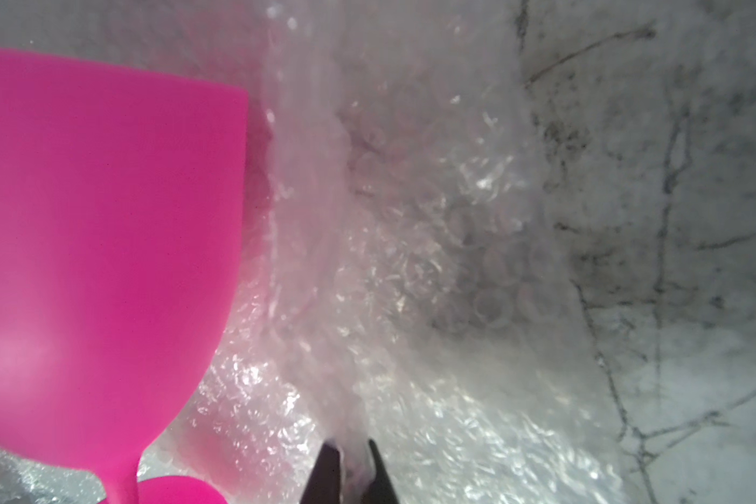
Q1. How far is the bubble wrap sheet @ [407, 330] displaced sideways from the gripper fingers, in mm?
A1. It comes to 18 millimetres right.

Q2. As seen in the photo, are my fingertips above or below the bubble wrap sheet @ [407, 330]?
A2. In the photo, the fingertips are below the bubble wrap sheet @ [407, 330].

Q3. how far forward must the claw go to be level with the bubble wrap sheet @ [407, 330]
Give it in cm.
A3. It's 3.2 centimetres.

